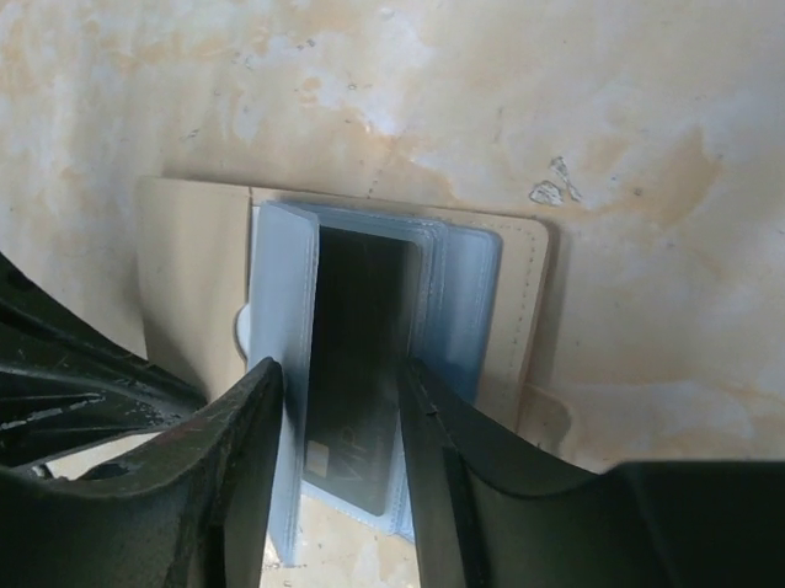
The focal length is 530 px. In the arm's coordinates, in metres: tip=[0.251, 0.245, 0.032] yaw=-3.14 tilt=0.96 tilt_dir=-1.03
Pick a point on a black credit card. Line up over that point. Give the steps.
Black credit card: at (358, 305)
Where the gripper would land: (349, 367)
Gap right in the picture ≈ 0.003 m
Gap up in the picture ≈ 0.018 m
Picture right, in the arm's axes = (cos(yaw), sin(yaw)) = (cos(-3.14), sin(-3.14)) = (-1.000, -0.002)
Picture up, in the arm's axes = (-sin(yaw), cos(yaw)) = (0.002, -1.000)
Move = gap right × picture right + gap up × picture up = 0.003 × (-1.000, -0.002) + 0.018 × (0.002, -1.000) = (-0.003, -0.018) m
Goal = tip + move = (0.251, 0.245) + (-0.003, -0.018) = (0.248, 0.227) m
Distance to move = √((-0.003)² + (-0.018)²) = 0.018 m
Lined up before moving (within 0.02 m)? 0.018 < 0.02, so yes
